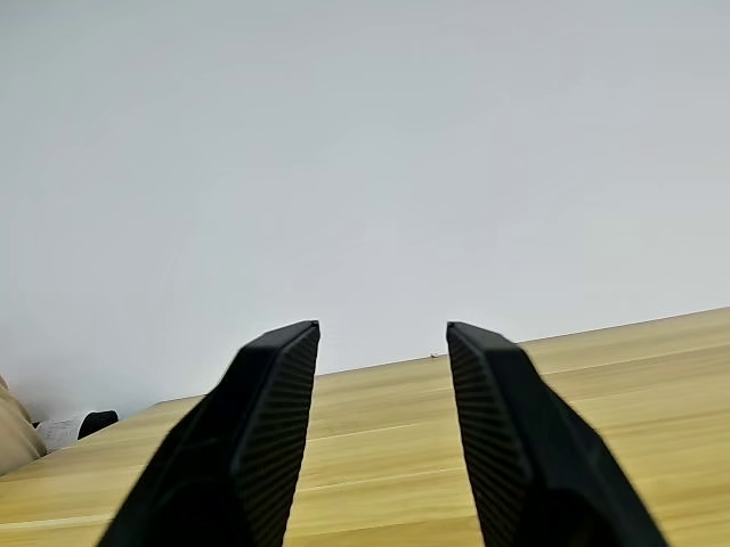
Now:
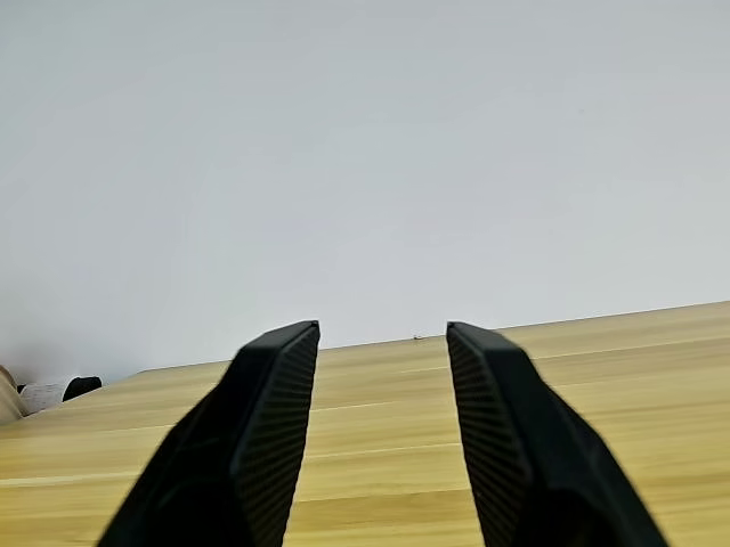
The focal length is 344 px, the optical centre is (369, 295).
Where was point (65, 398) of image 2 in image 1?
[82, 434]
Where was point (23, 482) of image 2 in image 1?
[55, 522]
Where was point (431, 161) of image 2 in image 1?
[434, 186]
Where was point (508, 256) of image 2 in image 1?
[513, 274]
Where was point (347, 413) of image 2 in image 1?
[372, 436]
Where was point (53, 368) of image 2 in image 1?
[65, 403]
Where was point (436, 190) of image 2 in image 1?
[440, 214]
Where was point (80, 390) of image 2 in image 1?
[97, 425]
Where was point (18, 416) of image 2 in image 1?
[36, 455]
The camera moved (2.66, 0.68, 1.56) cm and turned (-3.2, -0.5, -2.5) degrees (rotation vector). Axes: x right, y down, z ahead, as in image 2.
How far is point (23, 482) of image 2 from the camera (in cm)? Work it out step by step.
In image 1: (55, 522)
Lens distortion: too large to triangulate
Estimated depth ≈ 34.7 cm
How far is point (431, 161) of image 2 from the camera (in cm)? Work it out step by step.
In image 1: (434, 186)
Lens distortion: small
Without the rotation = (434, 186) rotated by (3.2, 0.5, 2.5) degrees = (444, 167)
Parallax in x = 444 - 431 = 13 px
Pixels from centre = 444 - 369 = 75 px
Depth = (focal length * move right - pixels from centre * move ahead) / parallax = (344 * 2.66 - 75 * 1.56) / 13 = (915.04 - 117) / 13 = 798.04 / 13 = 61.4 cm
